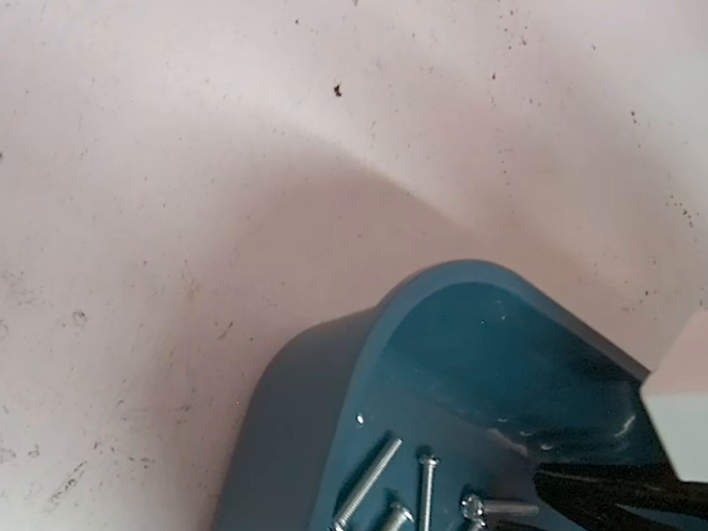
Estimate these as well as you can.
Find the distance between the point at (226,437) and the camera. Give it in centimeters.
19.9 cm.

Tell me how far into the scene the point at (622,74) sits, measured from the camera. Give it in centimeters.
38.7 cm.

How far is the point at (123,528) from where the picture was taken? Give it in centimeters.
17.1 cm.

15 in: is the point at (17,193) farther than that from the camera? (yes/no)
No.

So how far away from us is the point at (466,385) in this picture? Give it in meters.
0.256 m.

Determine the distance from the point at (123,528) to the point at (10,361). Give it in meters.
0.055 m.

